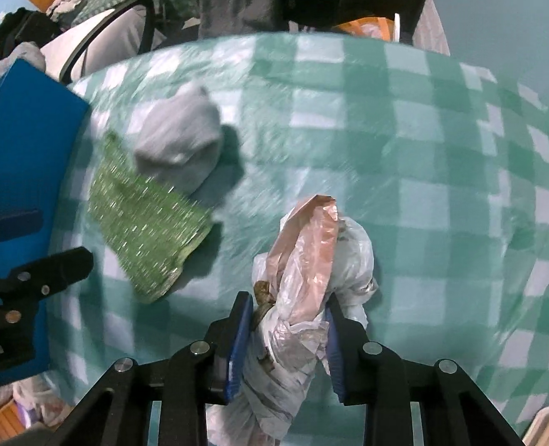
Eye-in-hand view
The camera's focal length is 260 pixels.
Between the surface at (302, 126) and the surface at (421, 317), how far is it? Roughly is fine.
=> Approx. 14 cm
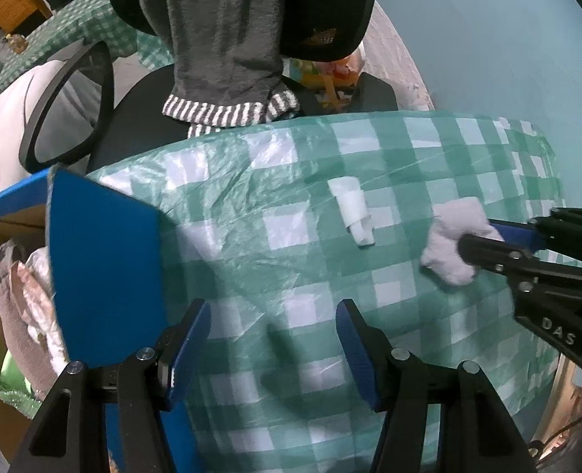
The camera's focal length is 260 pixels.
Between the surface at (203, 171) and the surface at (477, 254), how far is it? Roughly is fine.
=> Approx. 20 cm
